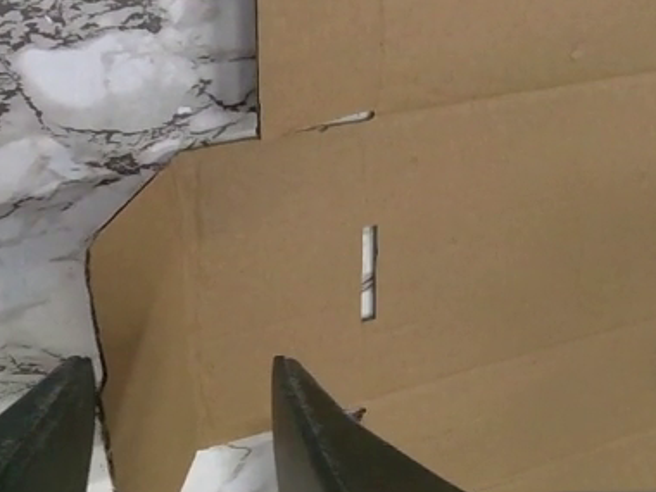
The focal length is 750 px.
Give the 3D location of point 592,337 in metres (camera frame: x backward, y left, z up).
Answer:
(-0.271, -0.090, -0.032)

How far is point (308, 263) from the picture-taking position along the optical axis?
20.9 cm

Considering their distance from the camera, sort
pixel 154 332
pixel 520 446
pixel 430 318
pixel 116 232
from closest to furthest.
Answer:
1. pixel 116 232
2. pixel 154 332
3. pixel 430 318
4. pixel 520 446

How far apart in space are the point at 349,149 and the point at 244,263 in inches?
1.61

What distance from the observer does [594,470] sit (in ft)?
0.98

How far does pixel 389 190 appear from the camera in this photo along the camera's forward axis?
0.21 m

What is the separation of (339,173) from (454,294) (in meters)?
0.06

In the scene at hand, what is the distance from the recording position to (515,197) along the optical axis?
232 mm

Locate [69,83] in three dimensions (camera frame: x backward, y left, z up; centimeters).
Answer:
(-16.3, 5.8, 3.7)

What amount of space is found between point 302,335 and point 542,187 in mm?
85

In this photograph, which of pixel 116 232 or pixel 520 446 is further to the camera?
pixel 520 446

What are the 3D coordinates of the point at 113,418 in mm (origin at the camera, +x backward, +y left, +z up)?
(-151, 45, -36)

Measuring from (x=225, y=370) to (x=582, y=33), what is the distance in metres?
0.14

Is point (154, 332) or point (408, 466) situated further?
point (154, 332)

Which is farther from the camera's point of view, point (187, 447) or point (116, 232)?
point (187, 447)

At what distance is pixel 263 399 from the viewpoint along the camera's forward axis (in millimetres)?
219

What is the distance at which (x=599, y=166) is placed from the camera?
0.24 meters

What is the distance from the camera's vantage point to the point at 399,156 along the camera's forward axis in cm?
20.9

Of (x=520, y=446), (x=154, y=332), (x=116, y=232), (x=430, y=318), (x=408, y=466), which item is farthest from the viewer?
(x=520, y=446)

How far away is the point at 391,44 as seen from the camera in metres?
0.20

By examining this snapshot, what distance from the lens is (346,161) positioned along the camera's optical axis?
0.20 m

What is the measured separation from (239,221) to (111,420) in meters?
0.07

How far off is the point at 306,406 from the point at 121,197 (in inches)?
3.48
